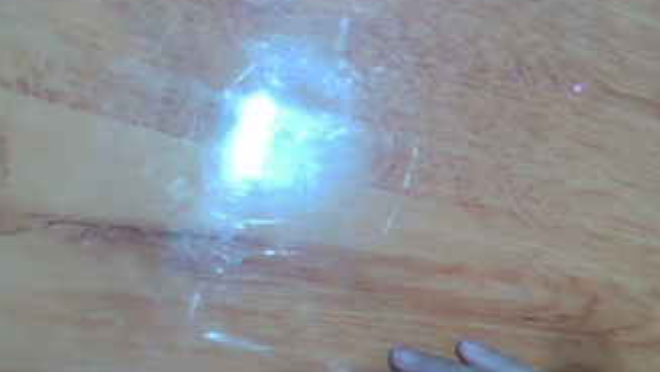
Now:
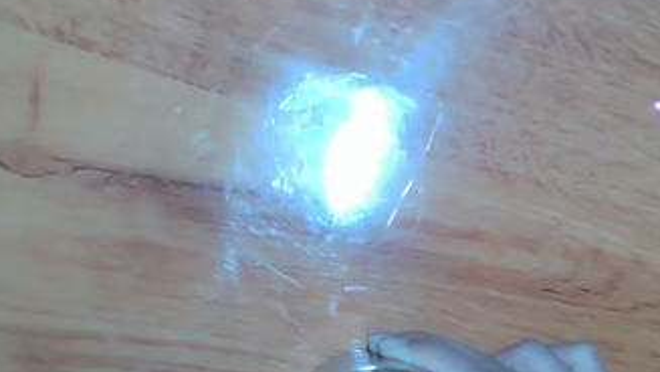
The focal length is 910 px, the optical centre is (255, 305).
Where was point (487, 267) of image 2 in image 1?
[469, 300]
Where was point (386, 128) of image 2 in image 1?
[363, 168]
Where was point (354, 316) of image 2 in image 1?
[342, 355]
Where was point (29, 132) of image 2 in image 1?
out of view
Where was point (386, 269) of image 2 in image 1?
[371, 308]
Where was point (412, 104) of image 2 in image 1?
[387, 142]
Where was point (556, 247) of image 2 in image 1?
[534, 276]
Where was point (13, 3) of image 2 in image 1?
out of view
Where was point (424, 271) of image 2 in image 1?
[409, 308]
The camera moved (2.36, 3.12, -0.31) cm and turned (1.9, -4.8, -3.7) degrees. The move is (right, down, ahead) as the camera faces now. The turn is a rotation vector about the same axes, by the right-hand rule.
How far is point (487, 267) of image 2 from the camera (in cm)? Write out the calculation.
Match in image 1: (469, 300)
Lens distortion: small
Corrected for the turn = (469, 300) rotated by (-1.9, 4.8, 3.7) degrees = (550, 347)
Disparity in y = 347 - 267 = 80 px
Pixels from centre = 347 - 305 = 42 px
Depth = (focal length * move down - pixels from centre * move ahead) / disparity = (910 * 3.12 - 42 * (-0.31)) / 80 = (2839.2 - (-13.02)) / 80 = 2852.22 / 80 = 35.7 cm
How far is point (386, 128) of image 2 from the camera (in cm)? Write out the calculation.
Match in image 1: (363, 168)
Lens distortion: small
Corrected for the turn = (363, 168) rotated by (-1.9, 4.8, 3.7) degrees = (448, 207)
Disparity in y = 207 - 128 = 79 px
Pixels from centre = 207 - 305 = -98 px
Depth = (focal length * move down - pixels from centre * move ahead) / disparity = (910 * 3.12 - (-98) * (-0.31)) / 79 = (2839.2 - 30.38) / 79 = 2808.82 / 79 = 35.6 cm
